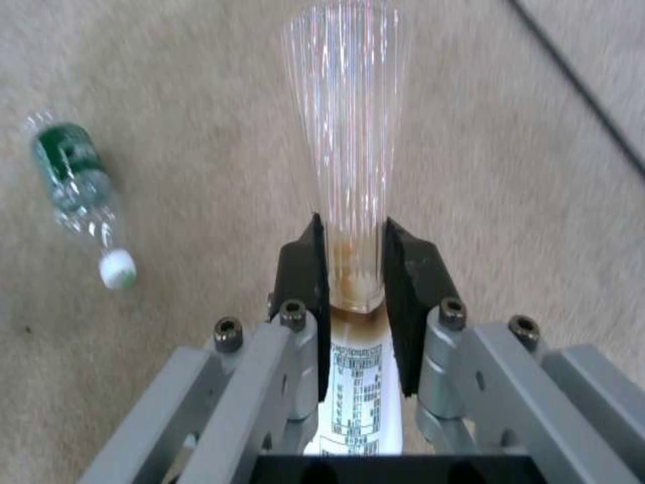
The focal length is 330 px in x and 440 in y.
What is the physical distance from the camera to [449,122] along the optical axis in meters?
0.359

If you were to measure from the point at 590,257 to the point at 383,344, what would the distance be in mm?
311

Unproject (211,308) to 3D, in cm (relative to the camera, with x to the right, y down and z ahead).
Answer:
(-12.1, 5.2, 35.6)

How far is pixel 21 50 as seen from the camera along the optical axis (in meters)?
0.444

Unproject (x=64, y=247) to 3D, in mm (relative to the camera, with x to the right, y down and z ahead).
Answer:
(-310, 1, 389)

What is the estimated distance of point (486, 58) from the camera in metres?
0.366

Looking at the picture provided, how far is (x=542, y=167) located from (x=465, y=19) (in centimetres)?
15.4

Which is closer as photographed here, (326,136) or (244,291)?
(326,136)

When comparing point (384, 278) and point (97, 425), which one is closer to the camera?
point (384, 278)

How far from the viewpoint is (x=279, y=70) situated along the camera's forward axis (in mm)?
394

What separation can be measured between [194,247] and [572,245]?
39.7 cm

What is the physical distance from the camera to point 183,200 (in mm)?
381

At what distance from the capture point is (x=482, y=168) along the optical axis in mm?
347

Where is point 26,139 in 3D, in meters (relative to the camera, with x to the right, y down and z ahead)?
(-0.385, -0.103, 0.421)

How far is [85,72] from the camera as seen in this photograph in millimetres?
427

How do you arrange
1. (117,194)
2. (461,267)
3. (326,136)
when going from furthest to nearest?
(117,194)
(461,267)
(326,136)

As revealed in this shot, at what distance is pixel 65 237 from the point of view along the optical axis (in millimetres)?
391

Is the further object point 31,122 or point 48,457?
point 31,122

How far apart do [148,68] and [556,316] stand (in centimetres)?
51.2

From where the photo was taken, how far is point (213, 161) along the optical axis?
0.384 m

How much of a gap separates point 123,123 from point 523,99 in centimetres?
47.3

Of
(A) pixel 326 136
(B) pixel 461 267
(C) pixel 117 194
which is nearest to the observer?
(A) pixel 326 136

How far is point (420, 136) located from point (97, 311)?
0.394 meters
